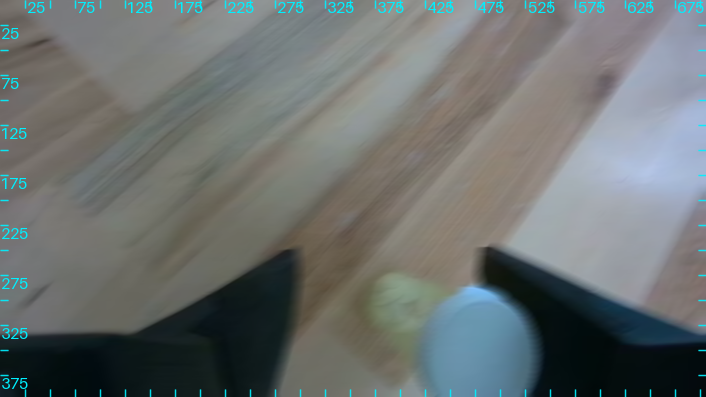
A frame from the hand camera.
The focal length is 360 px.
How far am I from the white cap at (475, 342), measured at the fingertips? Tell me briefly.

About 46 millimeters.

